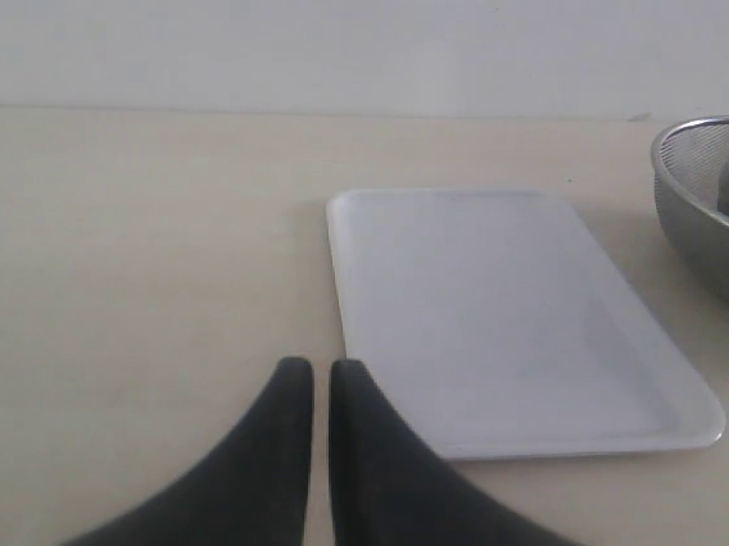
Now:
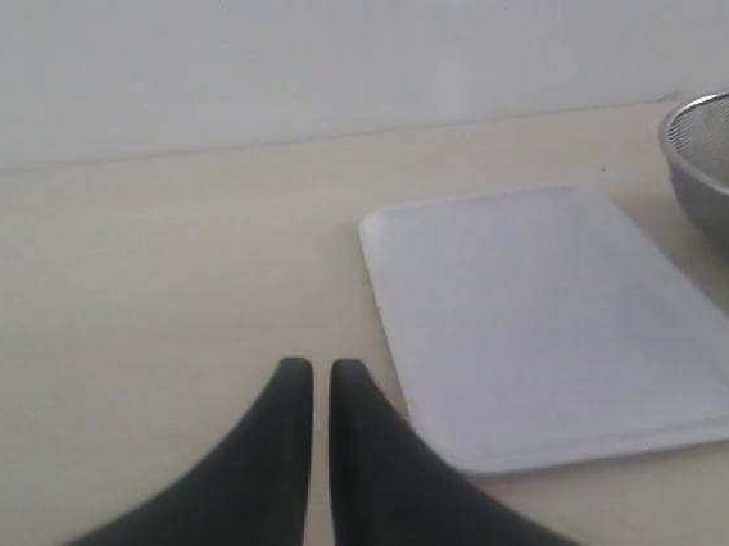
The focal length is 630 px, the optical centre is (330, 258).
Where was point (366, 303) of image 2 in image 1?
[326, 283]
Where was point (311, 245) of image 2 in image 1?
[277, 219]
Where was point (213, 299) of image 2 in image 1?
[171, 262]
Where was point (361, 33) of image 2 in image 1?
[351, 12]
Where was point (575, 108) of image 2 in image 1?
[551, 117]
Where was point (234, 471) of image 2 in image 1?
on the gripper
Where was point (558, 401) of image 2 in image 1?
[504, 400]
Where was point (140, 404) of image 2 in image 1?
[84, 360]
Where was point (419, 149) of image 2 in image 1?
[395, 137]
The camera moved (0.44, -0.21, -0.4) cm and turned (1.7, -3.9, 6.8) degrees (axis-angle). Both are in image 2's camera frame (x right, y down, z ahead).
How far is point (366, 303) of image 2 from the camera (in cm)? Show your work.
In image 1: (326, 283)
Lens distortion: small
With the camera's turn undone = (326, 283) rotated by (-1.7, 3.9, -6.8) degrees = (373, 300)
Shift in x = 373 - 366 = 7 px, too small to triangulate
Estimated depth ≈ 42.7 cm
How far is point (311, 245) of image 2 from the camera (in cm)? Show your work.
In image 1: (277, 219)
Lens distortion: small
With the camera's turn undone = (277, 219) rotated by (-1.7, 3.9, -6.8) degrees = (317, 242)
Shift in x = 317 - 311 = 6 px, too small to triangulate
Estimated depth ≈ 49.4 cm
